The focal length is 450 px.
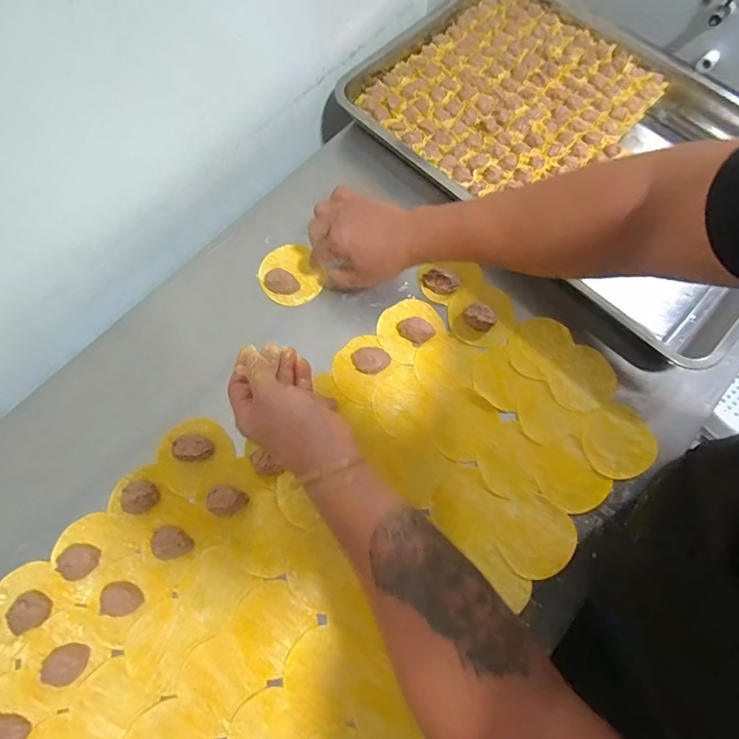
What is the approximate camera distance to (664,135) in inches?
25.71

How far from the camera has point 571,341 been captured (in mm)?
553

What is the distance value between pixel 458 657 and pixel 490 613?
0.130ft

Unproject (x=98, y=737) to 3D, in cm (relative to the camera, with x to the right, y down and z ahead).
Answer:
(-25.6, 34.7, 42.2)

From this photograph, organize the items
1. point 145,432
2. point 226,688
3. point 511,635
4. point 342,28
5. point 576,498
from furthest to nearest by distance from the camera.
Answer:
point 145,432, point 342,28, point 576,498, point 226,688, point 511,635

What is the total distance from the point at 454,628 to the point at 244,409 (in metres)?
0.241

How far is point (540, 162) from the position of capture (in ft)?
1.969

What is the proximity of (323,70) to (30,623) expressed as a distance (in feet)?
2.424

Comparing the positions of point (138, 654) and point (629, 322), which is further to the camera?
point (629, 322)

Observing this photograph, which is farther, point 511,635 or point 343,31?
point 343,31

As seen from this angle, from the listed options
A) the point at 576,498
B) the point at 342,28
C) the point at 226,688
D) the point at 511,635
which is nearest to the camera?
the point at 511,635

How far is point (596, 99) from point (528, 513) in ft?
1.887

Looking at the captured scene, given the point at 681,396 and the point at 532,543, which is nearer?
the point at 532,543

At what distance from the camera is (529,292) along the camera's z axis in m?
0.575

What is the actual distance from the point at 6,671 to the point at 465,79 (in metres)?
0.892

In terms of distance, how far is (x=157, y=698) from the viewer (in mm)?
431

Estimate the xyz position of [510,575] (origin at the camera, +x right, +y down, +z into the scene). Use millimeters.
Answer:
(147, 215, 466)

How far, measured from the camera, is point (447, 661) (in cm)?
28.3

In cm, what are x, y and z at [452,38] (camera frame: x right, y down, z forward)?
(12.4, -49.6, 67.1)

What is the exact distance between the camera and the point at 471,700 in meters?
0.266

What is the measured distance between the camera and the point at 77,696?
1.416ft

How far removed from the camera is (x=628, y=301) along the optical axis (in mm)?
575

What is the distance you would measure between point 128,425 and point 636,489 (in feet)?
2.353
